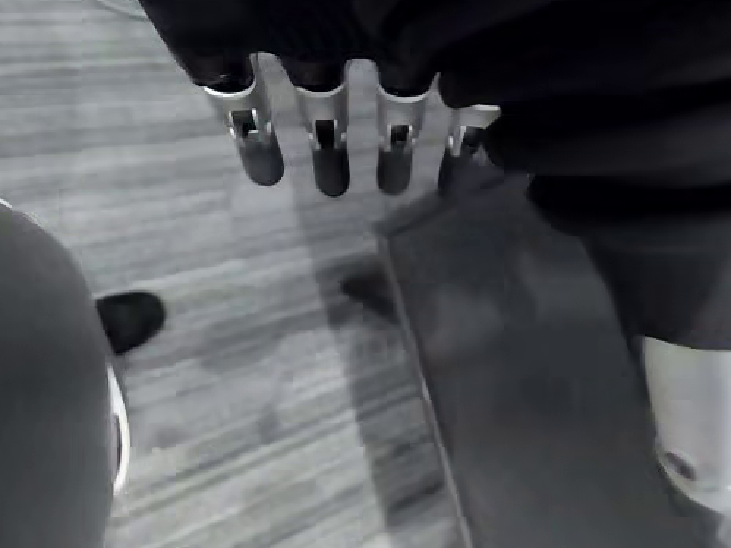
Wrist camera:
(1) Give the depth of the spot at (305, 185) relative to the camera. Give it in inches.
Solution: I'd say 25.5 in.
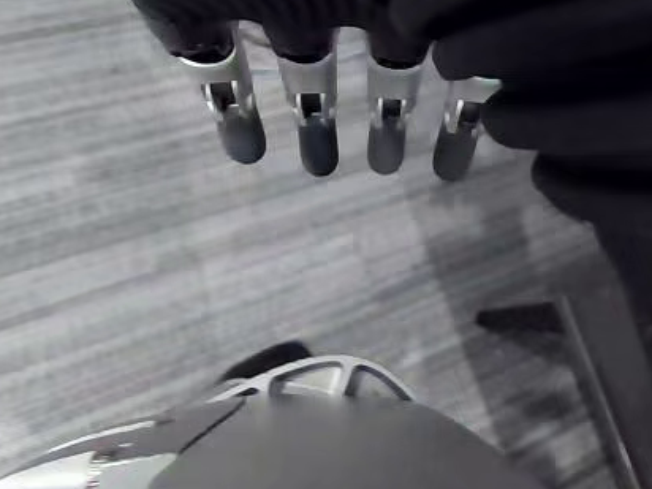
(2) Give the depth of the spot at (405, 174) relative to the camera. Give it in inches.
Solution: I'd say 25.7 in.
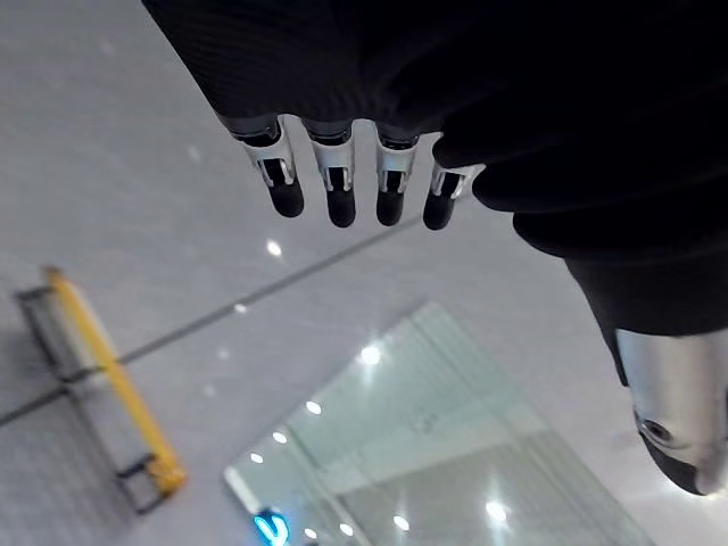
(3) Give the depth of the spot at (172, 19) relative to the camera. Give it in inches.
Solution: I'd say 2.3 in.
